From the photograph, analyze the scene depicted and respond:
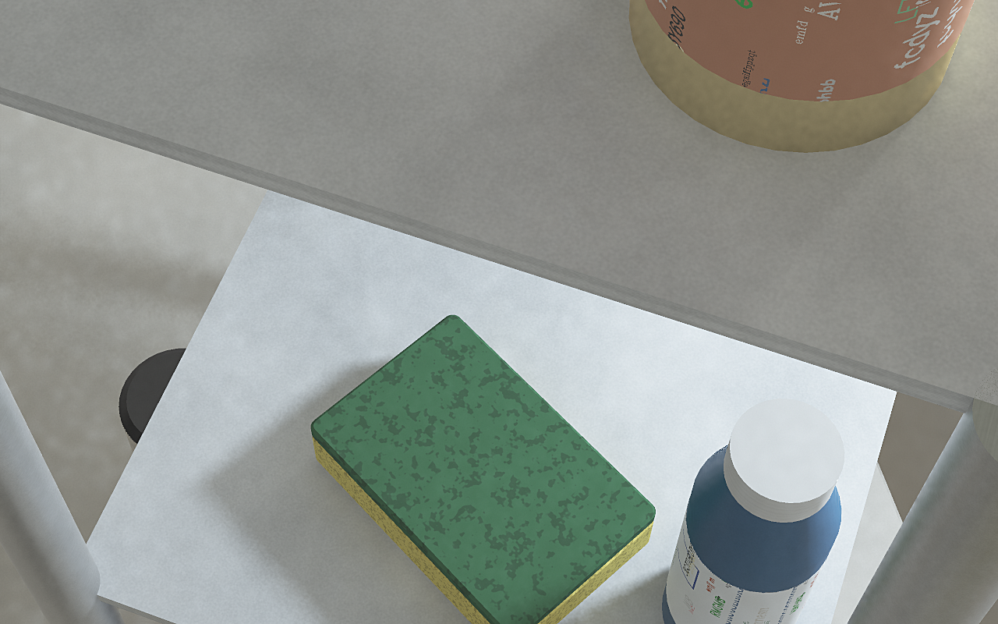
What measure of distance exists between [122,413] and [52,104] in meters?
0.49

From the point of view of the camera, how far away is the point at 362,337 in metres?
0.62

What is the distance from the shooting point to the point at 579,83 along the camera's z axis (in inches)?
12.33

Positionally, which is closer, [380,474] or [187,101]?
[187,101]

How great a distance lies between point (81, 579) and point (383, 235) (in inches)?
6.48

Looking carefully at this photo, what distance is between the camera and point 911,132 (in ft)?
1.01

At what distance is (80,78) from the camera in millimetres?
312

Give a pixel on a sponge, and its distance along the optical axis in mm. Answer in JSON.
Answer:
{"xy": [482, 480], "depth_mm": 563}

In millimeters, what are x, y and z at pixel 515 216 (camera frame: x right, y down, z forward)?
(3, -16, 299)

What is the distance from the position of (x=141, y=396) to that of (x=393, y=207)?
0.51 m

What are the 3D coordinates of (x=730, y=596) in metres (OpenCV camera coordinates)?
(0.066, 0.081, 0.504)

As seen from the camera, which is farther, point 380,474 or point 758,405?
point 380,474

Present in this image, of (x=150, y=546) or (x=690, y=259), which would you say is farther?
(x=150, y=546)

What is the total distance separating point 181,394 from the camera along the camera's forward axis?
604mm

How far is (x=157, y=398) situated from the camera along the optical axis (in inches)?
30.77

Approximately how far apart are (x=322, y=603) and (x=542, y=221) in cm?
29.7

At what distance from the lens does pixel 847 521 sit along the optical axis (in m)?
0.58

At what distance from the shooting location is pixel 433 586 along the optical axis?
572mm
